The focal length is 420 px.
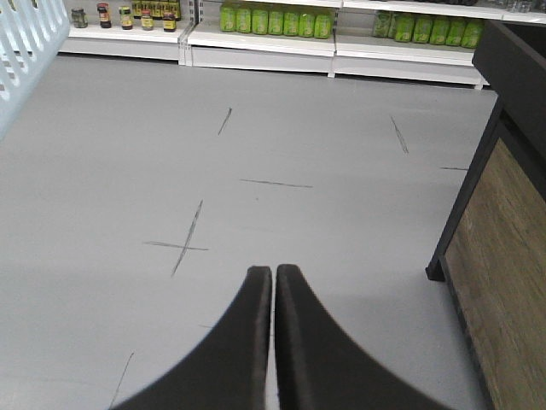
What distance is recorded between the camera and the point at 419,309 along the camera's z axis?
1249 mm

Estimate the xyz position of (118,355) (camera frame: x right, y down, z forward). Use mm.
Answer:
(-386, 419, 1088)

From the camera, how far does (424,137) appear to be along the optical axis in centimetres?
209.3

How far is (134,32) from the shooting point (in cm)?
267.3

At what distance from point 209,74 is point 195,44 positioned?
21.4cm

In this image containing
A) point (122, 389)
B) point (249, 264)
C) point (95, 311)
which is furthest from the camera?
point (249, 264)

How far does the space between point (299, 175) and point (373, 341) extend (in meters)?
0.80

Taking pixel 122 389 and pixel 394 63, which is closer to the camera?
pixel 122 389

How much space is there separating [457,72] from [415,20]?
42.3 cm

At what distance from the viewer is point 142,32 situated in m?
2.68

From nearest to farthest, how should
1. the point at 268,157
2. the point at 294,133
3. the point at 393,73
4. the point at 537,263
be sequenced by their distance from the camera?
the point at 537,263, the point at 268,157, the point at 294,133, the point at 393,73

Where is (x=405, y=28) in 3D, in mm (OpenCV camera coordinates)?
(864, -1037, 2695)

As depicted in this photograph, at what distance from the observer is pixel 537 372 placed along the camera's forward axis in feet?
2.52

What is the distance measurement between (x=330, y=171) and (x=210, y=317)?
87.8cm

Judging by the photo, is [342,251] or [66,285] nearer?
[66,285]

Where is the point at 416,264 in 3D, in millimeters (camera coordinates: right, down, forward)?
(484, 240, 1394)

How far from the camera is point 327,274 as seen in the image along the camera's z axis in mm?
1342

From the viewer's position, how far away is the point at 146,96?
2320 millimetres

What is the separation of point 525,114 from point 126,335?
1.06 metres

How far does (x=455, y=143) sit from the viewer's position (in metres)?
2.07

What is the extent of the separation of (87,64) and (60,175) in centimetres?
122.1

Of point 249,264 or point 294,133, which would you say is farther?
point 294,133

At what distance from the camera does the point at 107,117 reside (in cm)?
210.5
